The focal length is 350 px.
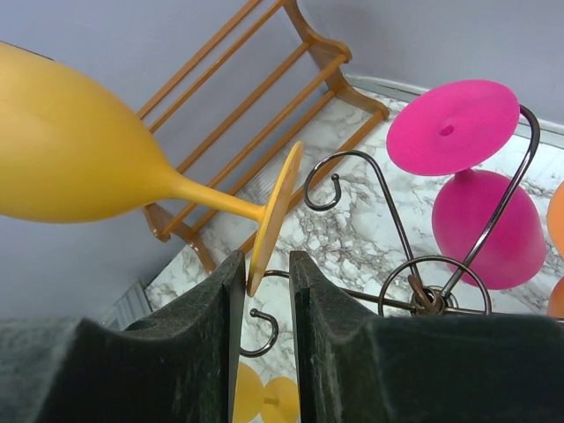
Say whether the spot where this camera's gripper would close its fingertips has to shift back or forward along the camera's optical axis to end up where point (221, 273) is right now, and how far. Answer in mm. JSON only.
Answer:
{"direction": "back", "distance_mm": 36}

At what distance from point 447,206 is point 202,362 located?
0.247 meters

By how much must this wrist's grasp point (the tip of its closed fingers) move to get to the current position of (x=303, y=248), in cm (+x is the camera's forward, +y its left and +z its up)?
(50.7, -4.4, -4.8)

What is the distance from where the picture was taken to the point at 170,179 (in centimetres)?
16.1

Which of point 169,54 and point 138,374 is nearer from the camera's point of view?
point 138,374

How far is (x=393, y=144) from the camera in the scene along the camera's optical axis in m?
0.228

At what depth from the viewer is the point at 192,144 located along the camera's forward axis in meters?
0.747

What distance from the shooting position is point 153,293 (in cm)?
82.1

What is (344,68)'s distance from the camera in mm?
861

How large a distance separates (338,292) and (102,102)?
13.1 centimetres

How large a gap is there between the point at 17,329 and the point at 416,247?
1.837 feet

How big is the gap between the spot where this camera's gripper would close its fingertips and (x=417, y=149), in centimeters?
12.6

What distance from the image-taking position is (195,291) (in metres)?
0.098

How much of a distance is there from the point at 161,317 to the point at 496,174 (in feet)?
0.851

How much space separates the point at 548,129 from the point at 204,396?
64.7cm

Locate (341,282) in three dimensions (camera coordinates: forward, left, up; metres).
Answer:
(0.578, -0.096, -0.115)

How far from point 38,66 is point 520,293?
52.7 centimetres

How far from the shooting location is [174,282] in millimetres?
803

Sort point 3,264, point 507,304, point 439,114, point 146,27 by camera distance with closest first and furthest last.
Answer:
point 439,114 < point 507,304 < point 146,27 < point 3,264

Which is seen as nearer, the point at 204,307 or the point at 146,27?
the point at 204,307

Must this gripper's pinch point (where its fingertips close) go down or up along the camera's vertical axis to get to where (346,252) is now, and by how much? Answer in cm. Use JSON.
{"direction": "down", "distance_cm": 5.0}

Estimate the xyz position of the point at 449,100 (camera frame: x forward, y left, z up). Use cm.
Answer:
(22.2, -10.7, 7.2)

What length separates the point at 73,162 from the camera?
14.2 cm

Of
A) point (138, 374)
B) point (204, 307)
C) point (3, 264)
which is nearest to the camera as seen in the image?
point (138, 374)

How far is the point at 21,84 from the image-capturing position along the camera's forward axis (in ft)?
0.454

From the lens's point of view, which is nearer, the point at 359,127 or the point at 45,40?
the point at 45,40

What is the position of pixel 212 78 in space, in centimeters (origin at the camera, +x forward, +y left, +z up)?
(70.4, 14.4, 27.3)
